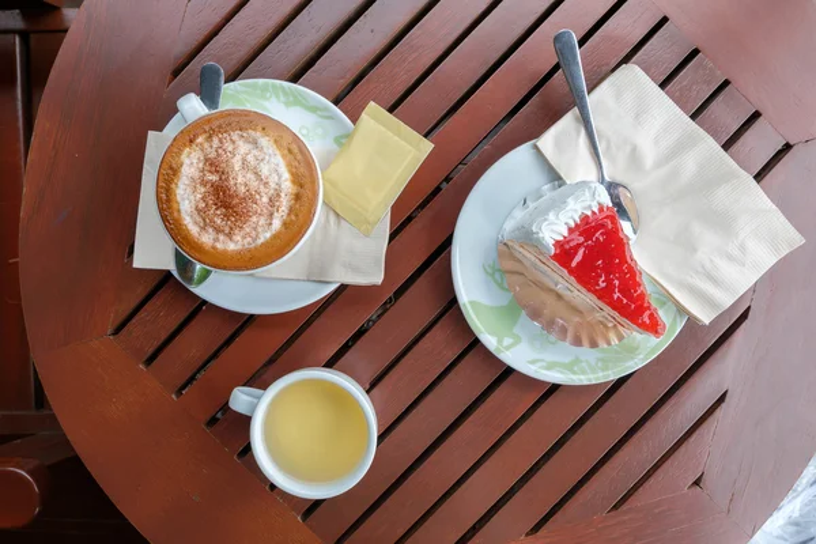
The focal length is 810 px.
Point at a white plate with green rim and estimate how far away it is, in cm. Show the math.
Position in the image: (503, 308)
Opposite edges: (468, 196), (601, 381)
Apparent span = √((601 − 468)² + (381 − 196)²) = 228 px
Physical span ≈ 14.8 cm
Distance from the camera = focal length × physical span / apparent span = 810 × 14.8 / 228 = 52.6 cm
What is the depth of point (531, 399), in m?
0.547
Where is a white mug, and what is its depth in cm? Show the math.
Position in the image: (201, 110)
Opposite edges: (188, 93), (297, 249)
Apparent span = √((297 − 188)² + (249 − 93)²) = 190 px
Physical span ≈ 11.6 cm
Distance from the camera = focal length × physical span / apparent span = 810 × 11.6 / 190 = 49.5 cm
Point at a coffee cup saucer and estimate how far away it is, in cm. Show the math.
Position in the image: (323, 147)
Opposite edges: (257, 313), (293, 85)
Apparent span = √((293 − 257)² + (313 − 85)²) = 231 px
Physical span ≈ 14.9 cm
Distance from the camera = focal length × physical span / apparent span = 810 × 14.9 / 231 = 52.2 cm
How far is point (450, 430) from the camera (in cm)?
55.1
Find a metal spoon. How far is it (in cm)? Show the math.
Position in the image: (211, 104)
Opposite edges: (189, 286), (214, 63)
Apparent span = √((214 − 189)² + (286 − 63)²) = 224 px
Physical span ≈ 14.4 cm
Distance from the camera = focal length × physical span / apparent span = 810 × 14.4 / 224 = 52.1 cm
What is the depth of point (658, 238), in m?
0.518
